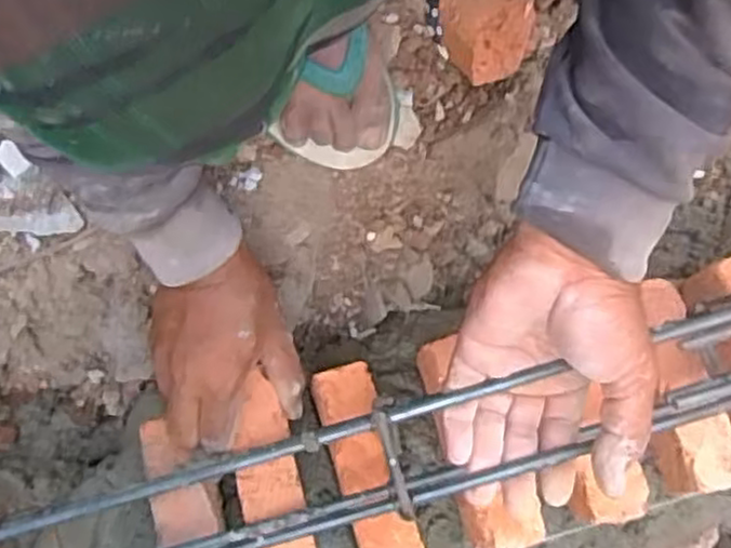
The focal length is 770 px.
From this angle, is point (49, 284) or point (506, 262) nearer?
point (506, 262)

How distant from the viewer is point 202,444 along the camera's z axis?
0.53 m

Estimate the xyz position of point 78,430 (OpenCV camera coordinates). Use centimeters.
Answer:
(-24.3, 13.2, 64.6)

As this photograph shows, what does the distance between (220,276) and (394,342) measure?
0.20 metres

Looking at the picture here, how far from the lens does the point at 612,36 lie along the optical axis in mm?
356

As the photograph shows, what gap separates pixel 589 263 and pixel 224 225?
23.3 centimetres

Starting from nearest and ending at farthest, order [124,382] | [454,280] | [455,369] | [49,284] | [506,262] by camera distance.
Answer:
[506,262]
[455,369]
[49,284]
[124,382]
[454,280]

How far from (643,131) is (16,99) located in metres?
0.28

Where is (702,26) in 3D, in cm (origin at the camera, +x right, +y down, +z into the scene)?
(14.9, -11.0, 34.3)

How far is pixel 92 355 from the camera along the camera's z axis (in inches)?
24.76

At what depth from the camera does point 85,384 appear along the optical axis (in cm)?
63.9

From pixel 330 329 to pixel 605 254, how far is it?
0.33 metres

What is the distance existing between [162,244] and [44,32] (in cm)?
32.8

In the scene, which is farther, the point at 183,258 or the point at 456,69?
the point at 456,69

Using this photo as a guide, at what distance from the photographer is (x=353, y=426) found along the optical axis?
1.485ft

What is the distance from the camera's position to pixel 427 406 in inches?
17.91

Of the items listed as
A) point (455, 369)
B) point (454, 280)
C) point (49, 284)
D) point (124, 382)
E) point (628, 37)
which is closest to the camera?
point (628, 37)

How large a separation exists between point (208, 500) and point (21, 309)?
0.21 m

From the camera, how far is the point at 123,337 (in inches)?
24.74

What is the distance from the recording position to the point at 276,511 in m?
0.53

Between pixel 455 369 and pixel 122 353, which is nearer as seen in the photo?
pixel 455 369

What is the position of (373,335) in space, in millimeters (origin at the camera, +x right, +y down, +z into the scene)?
(6, 53, 673)

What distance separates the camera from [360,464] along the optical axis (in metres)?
0.56
